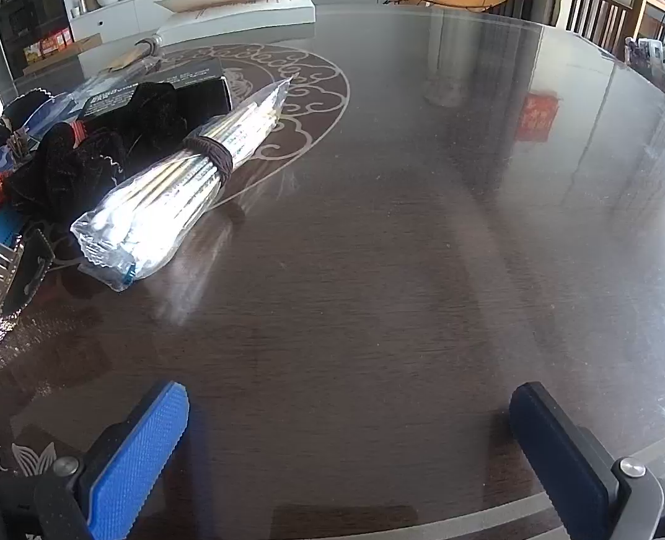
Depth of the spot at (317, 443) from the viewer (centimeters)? 10.7 cm
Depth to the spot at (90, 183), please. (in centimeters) 13.0 cm
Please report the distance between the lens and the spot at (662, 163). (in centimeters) 21.7 cm
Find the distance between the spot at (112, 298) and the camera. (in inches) 5.7 in
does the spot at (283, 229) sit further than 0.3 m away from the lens no
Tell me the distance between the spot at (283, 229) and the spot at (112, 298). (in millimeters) 82 mm
